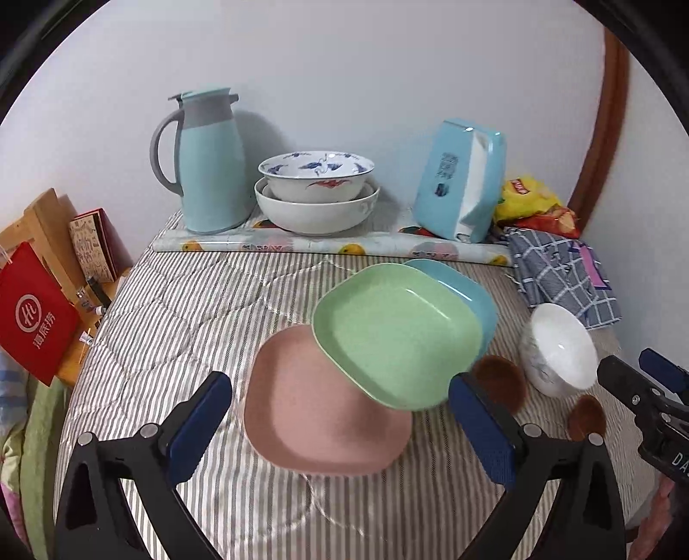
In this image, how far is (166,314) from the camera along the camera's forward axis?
0.950 ft

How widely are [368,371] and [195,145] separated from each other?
37.7 cm

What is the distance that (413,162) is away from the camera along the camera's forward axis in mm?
459

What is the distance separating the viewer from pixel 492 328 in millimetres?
270

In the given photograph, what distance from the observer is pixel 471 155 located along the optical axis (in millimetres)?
312

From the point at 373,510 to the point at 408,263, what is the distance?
0.930 ft

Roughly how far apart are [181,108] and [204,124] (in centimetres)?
5.2

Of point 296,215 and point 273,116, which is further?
point 273,116

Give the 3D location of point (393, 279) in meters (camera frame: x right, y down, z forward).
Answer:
(0.057, -0.021, 0.278)

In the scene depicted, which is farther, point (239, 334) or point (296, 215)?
point (296, 215)

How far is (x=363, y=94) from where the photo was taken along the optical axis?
363mm

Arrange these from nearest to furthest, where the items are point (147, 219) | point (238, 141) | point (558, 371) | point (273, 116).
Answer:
point (558, 371) → point (238, 141) → point (273, 116) → point (147, 219)

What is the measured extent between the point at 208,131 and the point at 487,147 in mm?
391

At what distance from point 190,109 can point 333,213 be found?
10.65 inches

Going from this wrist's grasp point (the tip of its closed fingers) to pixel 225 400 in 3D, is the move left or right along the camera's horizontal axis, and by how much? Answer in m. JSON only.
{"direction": "left", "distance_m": 0.049}

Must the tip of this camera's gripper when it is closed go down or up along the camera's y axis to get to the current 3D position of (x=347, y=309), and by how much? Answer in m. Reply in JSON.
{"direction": "up", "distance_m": 0.025}

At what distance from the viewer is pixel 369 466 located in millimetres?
181

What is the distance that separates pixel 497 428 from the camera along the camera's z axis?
0.224 ft

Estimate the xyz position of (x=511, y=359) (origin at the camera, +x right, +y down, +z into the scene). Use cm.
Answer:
(21.2, 7.5, 27.2)

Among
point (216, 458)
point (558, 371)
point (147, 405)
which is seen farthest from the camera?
point (558, 371)

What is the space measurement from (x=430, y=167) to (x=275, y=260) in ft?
0.955

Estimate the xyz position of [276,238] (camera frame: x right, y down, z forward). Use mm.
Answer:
(-92, -87, 365)

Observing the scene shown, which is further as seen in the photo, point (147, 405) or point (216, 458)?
point (147, 405)

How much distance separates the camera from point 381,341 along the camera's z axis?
0.808 feet

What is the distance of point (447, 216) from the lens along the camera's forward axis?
15.25 inches

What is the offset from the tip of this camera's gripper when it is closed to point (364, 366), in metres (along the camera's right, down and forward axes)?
(0.022, 0.024, 0.098)

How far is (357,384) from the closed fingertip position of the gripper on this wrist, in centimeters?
6.6
